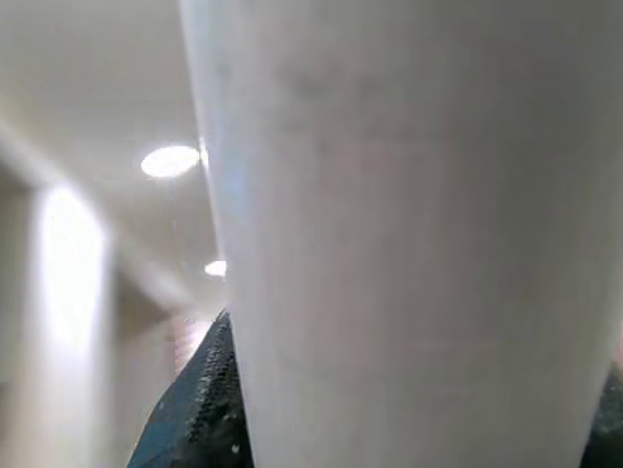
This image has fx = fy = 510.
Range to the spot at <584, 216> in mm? 52
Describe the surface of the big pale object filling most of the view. It looks mostly plain and greyish, with faint darker smudges near the top.
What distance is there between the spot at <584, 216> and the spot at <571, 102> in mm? 12
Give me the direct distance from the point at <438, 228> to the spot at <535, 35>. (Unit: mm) 22
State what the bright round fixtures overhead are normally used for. Lighting the room
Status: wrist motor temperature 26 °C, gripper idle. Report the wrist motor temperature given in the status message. The wrist motor temperature is 26 °C.
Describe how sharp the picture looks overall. Blurry and out of focus
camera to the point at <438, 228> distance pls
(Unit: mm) 53
